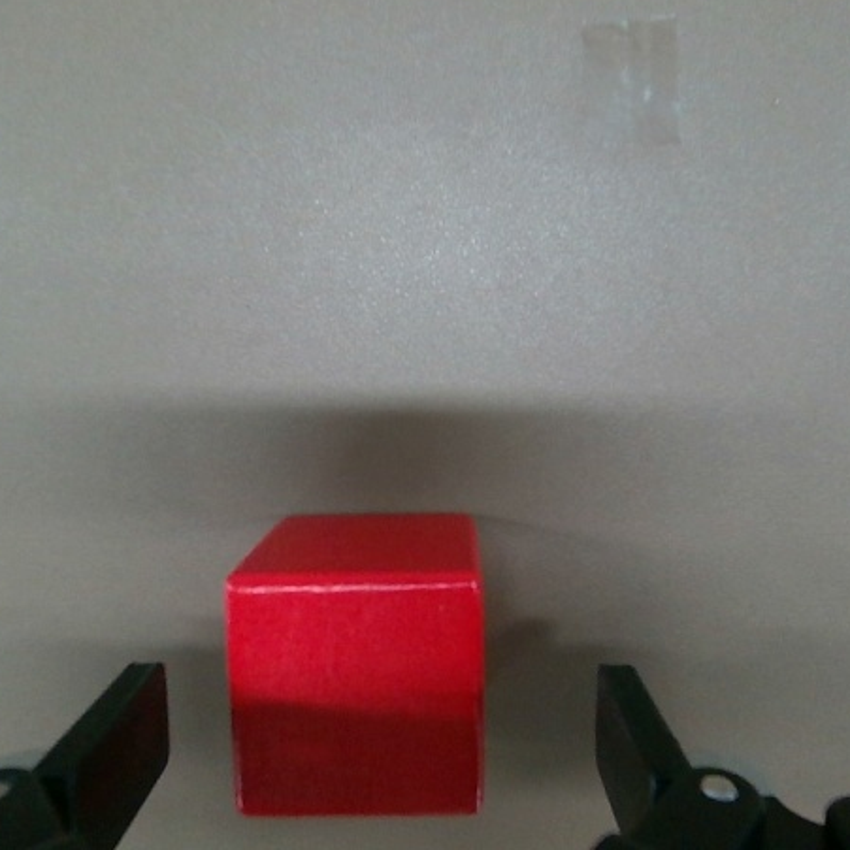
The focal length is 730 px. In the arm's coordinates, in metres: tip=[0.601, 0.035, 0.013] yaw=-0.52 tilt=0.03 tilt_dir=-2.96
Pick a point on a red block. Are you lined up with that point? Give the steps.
Red block: pixel (355, 613)
Spot straight below the gripper: (384, 682)
Gap right in the picture ≈ -0.002 m
Gap up in the picture ≈ 0.025 m
Picture right, in the arm's axes = (cos(yaw), sin(yaw)) = (cos(-0.52), sin(-0.52)) = (0.868, -0.497)
Picture up, in the arm's axes = (-sin(yaw), cos(yaw)) = (0.497, 0.868)
Move = gap right · picture right + gap up · picture up = -0.002 · (0.868, -0.497) + 0.025 · (0.497, 0.868) = (0.011, 0.023) m
New position = tip + move = (0.601, 0.035) + (0.011, 0.023) = (0.612, 0.058) m
Distance to move = √(0.011² + 0.023²) = 0.025 m
Lined up (within 0.02 m)? 0.025 ≥ 0.02, so no
